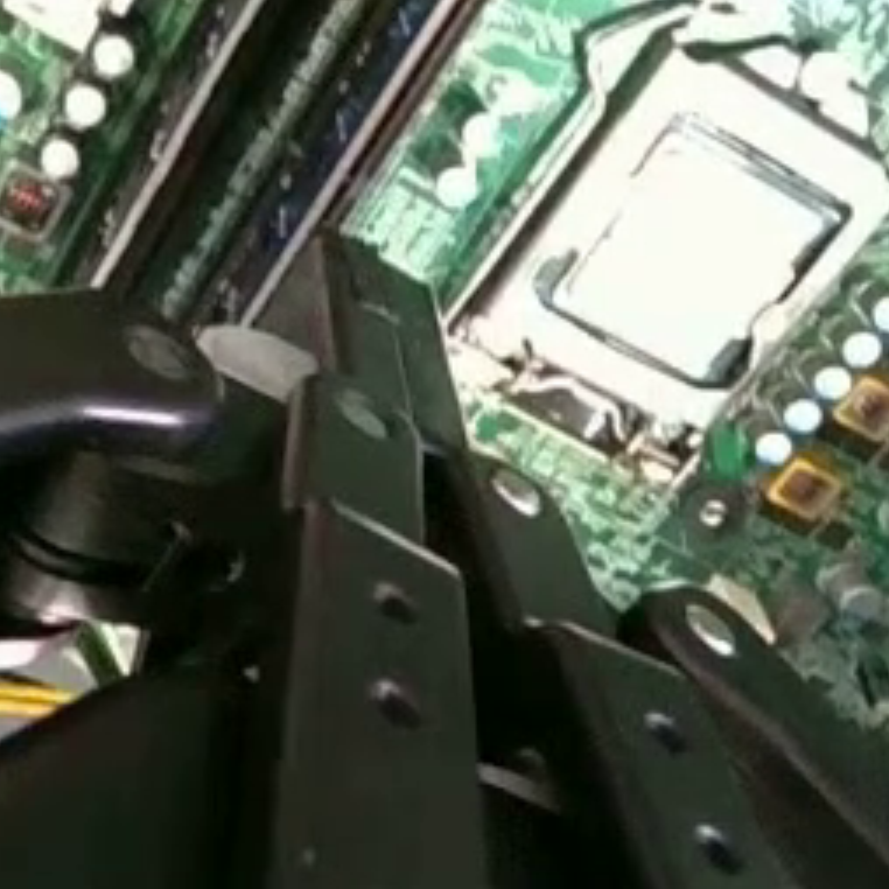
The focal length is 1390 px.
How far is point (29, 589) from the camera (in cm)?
11.4
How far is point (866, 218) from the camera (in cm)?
21.6
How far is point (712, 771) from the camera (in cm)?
9.3
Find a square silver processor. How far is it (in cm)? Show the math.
Location: (708, 211)
Endpoints: (589, 387), (778, 88)
Apparent size = sqrt((778 - 589)^2 + (387 - 88)^2) = 354 px
Real size: about 5.5 cm
Depth = focal length * real size / apparent size = 1390 * 5.5 / 354 = 21.6 cm
